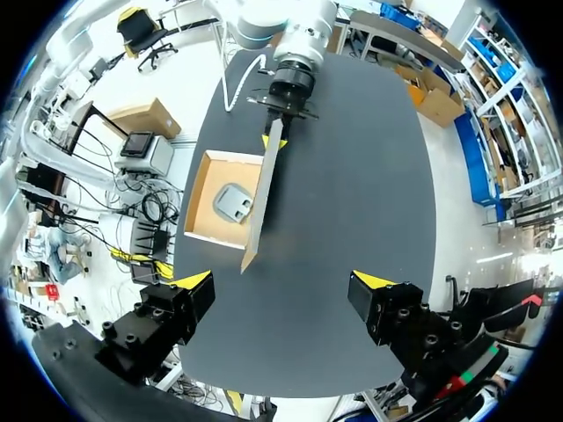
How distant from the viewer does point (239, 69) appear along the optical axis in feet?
1.615

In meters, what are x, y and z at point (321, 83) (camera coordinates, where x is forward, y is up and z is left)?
(0.481, 0.406, -0.122)

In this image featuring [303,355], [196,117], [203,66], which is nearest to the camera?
[303,355]

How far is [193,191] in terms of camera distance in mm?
386

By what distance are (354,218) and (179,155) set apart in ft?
4.081

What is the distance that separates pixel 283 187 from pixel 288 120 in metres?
0.153

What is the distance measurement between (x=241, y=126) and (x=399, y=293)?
0.491 meters

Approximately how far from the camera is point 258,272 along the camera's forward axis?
0.385 metres

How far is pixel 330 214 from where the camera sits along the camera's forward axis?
0.409 m

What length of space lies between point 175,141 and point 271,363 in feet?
5.011

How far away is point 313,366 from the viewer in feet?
1.123

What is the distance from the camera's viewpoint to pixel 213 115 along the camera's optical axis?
1.490 ft

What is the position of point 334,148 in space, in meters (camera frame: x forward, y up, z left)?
(0.438, 0.160, -0.130)

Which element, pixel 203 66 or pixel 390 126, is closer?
pixel 390 126

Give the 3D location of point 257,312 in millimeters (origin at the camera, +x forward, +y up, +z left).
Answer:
(369, -227, 58)

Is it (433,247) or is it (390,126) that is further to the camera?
(390,126)

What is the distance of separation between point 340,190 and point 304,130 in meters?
0.180

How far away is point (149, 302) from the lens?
0.060 meters

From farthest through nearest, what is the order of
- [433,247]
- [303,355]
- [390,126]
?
1. [390,126]
2. [433,247]
3. [303,355]

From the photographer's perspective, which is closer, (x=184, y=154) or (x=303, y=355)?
(x=303, y=355)

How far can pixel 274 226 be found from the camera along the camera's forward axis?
40.3cm

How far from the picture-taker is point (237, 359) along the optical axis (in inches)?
13.55

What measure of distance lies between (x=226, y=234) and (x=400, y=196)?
0.446 meters
